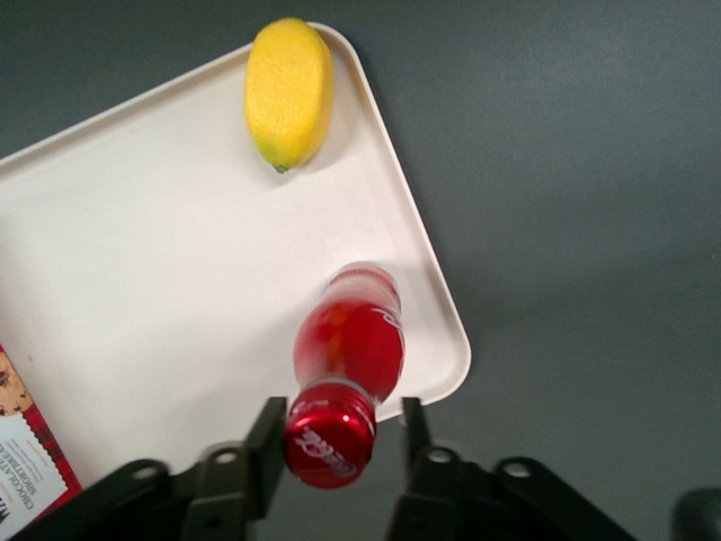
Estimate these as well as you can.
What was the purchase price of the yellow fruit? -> The photo cannot show its price.
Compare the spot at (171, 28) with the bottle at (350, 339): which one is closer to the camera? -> the bottle at (350, 339)
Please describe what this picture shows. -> A light-coloured tray on a dark grey surface holds a yellow lemon, with a red bottle near the black gripper fingers and part of a red and white package showing a cookie at the left edge.
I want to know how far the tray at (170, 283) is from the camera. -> about 30.8 centimetres
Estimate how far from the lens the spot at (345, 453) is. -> about 12.7 centimetres
